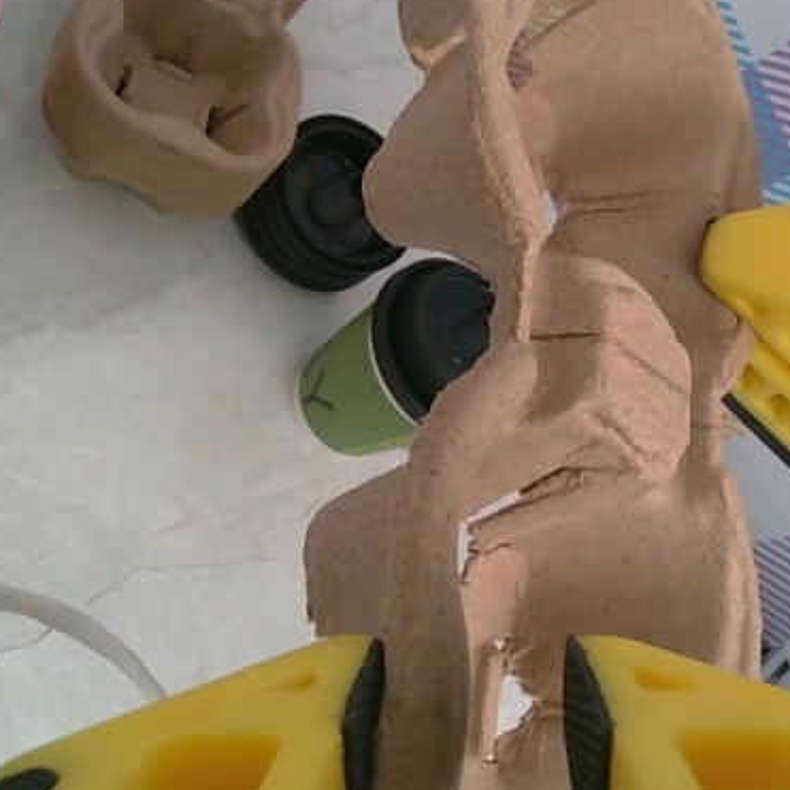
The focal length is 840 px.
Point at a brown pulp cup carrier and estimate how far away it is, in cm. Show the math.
Position in the image: (209, 56)
Opposite edges: (72, 8), (291, 41)
Size in the image = √((291 − 72)² + (41 − 8)²) = 221 px
True size ≈ 10.4 cm
Distance = focal length × true size ÷ size in the image = 840 × 10.4 ÷ 221 = 39.5 cm
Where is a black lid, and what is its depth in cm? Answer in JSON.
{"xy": [431, 311], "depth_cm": 38.1}
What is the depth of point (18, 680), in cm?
33.6
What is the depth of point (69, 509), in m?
0.37
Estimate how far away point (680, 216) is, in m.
0.19
